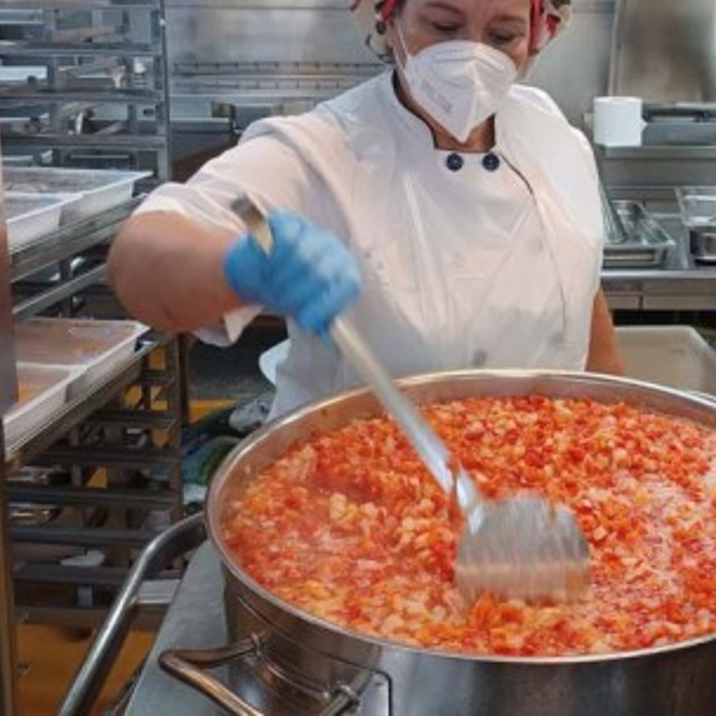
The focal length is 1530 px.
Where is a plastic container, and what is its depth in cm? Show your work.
Location: (74, 184)
Edges: (3, 180), (133, 191)
Size in pixels = √((133 − 3)² + (191 − 180)²) = 130 px
Actual size ≈ 22.1 cm
Depth = focal length × actual size ÷ size in pixels = 1530 × 22.1 ÷ 130 = 260.1 cm
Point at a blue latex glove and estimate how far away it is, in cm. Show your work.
Location: (295, 272)
Edges: (227, 253), (361, 290)
Size in pixels = √((361 − 227)² + (290 − 253)²) = 139 px
Actual size ≈ 13.3 cm
Depth = focal length × actual size ÷ size in pixels = 1530 × 13.3 ÷ 139 = 146.4 cm
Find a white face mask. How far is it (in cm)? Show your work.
Location: (458, 83)
Edges: (403, 74), (507, 93)
Size in pixels = √((507 − 403)² + (93 − 74)²) = 106 px
Actual size ≈ 12.9 cm
Depth = focal length × actual size ÷ size in pixels = 1530 × 12.9 ÷ 106 = 186.2 cm
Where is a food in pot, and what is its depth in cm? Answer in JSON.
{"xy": [575, 453], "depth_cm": 164.6}
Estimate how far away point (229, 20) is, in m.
4.52
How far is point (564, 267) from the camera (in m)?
1.98
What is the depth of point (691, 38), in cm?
439.2
